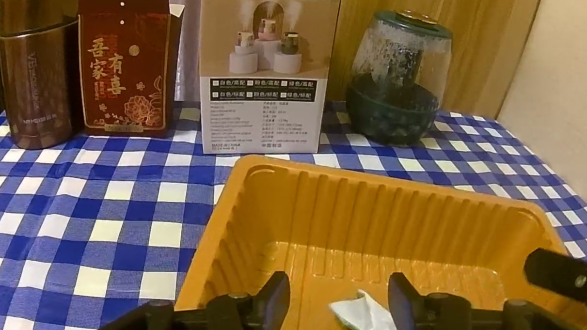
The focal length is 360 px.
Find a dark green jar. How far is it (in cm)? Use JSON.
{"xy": [394, 98], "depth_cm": 42.7}
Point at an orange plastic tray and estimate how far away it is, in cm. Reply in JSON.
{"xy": [338, 229], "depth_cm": 29.9}
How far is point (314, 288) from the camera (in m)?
0.27
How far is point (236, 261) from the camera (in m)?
0.23
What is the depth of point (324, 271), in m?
0.28
